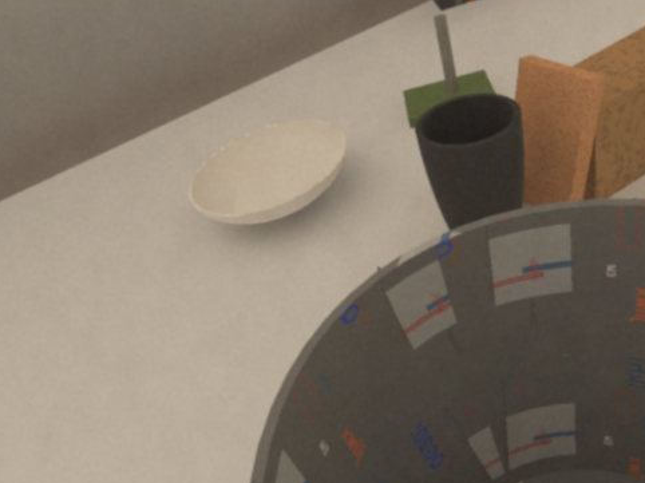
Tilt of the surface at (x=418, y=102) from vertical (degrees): 90 deg
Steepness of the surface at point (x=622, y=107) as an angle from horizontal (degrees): 90 deg
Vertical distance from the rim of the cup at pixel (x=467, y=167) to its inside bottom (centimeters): 7.4 centimetres
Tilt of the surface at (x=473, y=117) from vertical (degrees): 2 deg
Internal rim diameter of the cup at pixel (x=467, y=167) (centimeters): 4.6 centimetres
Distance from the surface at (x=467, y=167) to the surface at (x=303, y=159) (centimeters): 19.1 centimetres
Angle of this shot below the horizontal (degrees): 37 deg
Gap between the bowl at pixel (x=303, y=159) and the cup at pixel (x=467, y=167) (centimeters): 7.8 centimetres
